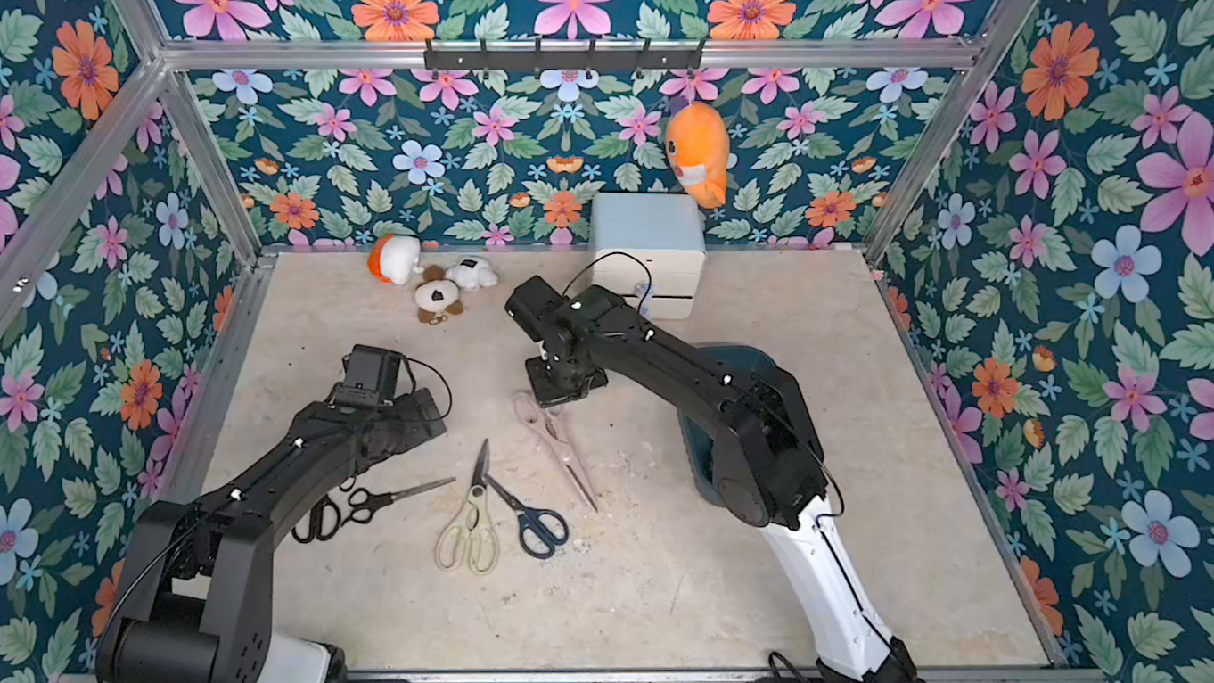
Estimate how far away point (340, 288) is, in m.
1.183
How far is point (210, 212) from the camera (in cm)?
114.9
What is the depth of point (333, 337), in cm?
110.8
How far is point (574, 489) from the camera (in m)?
0.914
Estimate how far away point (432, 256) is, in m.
1.223
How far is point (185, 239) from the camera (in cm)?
107.7
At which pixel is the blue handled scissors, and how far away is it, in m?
(540, 530), 0.893 m
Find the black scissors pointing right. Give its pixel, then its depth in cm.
(361, 503), 91.4 cm
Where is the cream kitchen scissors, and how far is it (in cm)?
(471, 541), 87.8 cm
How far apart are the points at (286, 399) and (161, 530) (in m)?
0.596
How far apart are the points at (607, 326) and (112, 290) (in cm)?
68.2
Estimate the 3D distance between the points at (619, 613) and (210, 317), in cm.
83.7
